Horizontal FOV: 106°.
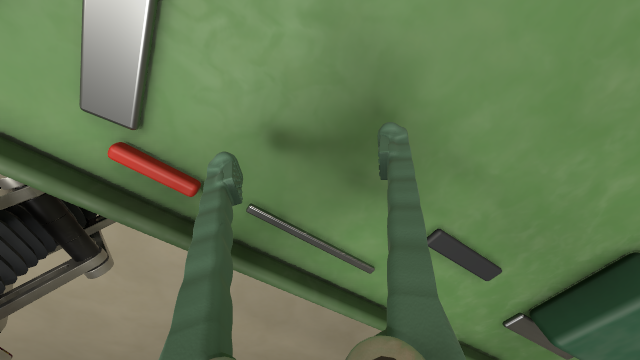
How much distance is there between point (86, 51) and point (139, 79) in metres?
0.041

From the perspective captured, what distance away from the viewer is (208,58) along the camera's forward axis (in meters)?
0.216

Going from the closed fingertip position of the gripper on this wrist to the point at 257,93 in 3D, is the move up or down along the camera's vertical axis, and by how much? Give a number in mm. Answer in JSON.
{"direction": "up", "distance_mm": 63}

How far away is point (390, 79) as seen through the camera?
0.753 ft

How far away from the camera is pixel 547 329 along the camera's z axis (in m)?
0.382

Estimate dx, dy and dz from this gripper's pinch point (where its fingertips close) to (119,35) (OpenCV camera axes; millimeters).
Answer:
(-154, -98, 25)

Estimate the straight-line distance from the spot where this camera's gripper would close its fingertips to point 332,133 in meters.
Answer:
0.089

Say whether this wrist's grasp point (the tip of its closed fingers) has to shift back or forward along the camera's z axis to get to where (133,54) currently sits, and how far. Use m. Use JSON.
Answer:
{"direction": "forward", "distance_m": 0.032}

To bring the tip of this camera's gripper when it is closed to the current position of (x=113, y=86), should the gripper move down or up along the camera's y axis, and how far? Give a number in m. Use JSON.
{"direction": "up", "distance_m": 0.064}

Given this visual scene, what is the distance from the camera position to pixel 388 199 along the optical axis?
0.100 m

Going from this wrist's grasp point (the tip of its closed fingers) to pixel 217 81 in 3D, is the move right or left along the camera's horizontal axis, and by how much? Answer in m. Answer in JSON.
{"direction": "left", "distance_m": 0.087}

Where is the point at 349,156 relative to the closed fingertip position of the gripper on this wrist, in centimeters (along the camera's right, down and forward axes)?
(4.1, -0.7, 9.5)

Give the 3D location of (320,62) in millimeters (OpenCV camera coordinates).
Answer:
(0, -107, 221)

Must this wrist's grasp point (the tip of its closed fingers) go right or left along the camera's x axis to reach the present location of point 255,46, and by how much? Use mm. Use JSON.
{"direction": "left", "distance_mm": 48}

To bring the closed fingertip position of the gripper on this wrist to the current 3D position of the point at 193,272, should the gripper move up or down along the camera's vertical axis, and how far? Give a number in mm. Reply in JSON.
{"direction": "down", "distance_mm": 50}

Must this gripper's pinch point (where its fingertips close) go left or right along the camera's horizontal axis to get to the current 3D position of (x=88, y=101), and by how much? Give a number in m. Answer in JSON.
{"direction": "left", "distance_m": 0.202}

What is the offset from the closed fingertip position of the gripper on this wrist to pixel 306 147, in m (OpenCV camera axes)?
(-0.006, -0.016, 0.088)

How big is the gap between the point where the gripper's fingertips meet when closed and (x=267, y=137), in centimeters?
9.7

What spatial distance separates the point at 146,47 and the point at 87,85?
0.219ft

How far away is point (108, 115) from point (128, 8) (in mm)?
96
